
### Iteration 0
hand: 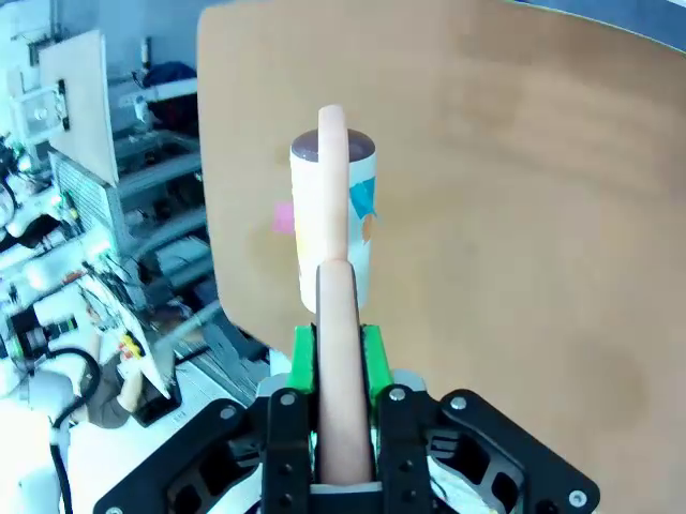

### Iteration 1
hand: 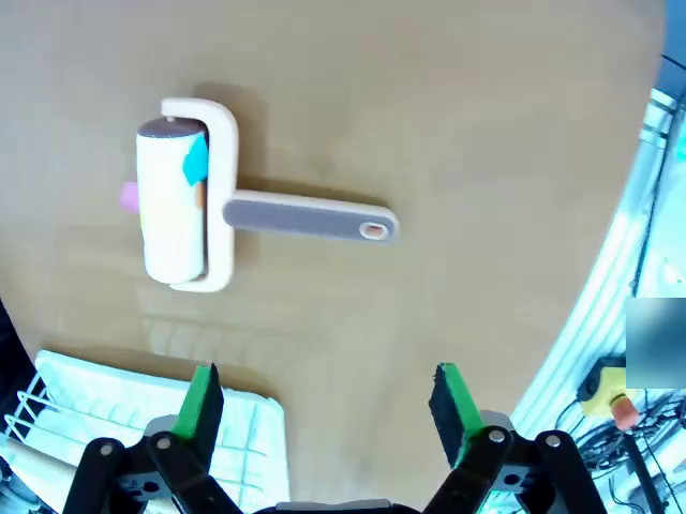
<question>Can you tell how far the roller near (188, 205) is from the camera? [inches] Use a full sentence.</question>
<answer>Seen from the camera, the roller near (188, 205) lies at a depth of 8.6 inches.</answer>
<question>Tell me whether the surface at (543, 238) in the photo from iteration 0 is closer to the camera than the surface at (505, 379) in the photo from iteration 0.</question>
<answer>Yes</answer>
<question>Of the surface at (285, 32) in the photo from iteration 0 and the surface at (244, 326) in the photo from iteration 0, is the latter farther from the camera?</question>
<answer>Yes</answer>
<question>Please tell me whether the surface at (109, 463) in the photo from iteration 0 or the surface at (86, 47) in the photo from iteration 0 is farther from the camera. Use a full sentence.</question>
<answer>Of the surface at (109, 463) in the photo from iteration 0 and the surface at (86, 47) in the photo from iteration 0, the camera is farther from the surface at (109, 463) in the photo from iteration 0.</answer>
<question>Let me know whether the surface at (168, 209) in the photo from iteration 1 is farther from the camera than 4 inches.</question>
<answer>Yes</answer>
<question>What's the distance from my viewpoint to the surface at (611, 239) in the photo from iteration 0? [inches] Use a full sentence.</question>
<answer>From where the picture was taken, the surface at (611, 239) in the photo from iteration 0 is about 11.4 inches away.</answer>
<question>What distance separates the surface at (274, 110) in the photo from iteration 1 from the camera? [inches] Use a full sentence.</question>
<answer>The surface at (274, 110) in the photo from iteration 1 appears at a camera distance of 8.9 inches.</answer>
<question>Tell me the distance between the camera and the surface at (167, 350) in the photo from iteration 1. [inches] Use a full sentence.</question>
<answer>The z-distance from the camera to the surface at (167, 350) in the photo from iteration 1 is 14.2 inches.</answer>
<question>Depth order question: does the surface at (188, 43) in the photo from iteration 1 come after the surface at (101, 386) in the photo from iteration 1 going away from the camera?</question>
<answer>No</answer>
